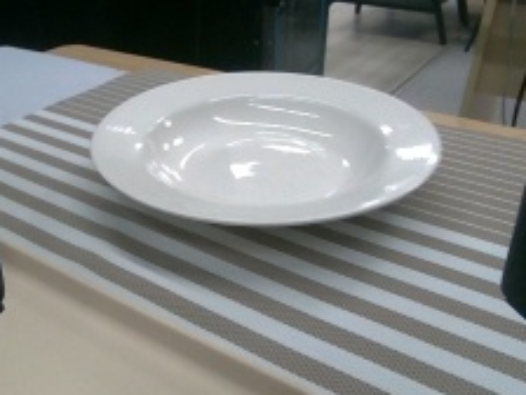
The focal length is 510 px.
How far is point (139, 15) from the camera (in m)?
1.42
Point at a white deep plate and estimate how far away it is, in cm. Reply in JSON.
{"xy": [261, 149], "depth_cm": 36.3}
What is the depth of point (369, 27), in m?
3.55
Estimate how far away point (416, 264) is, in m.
0.26
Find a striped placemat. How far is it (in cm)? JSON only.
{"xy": [355, 302], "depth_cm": 24.2}
